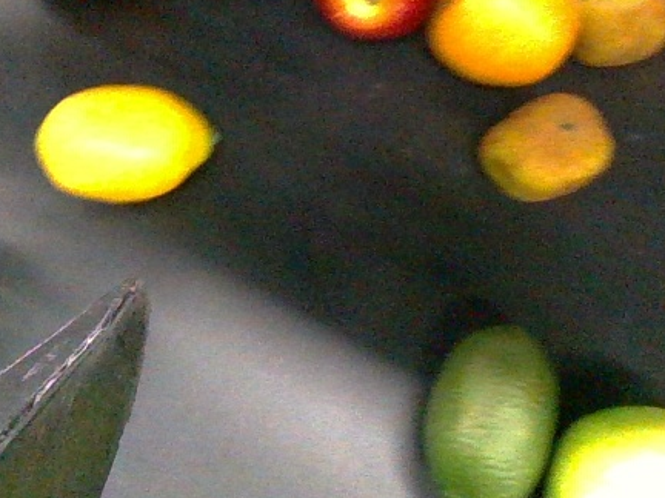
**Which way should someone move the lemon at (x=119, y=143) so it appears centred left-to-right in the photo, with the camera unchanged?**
right

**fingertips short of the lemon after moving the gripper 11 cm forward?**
Yes.

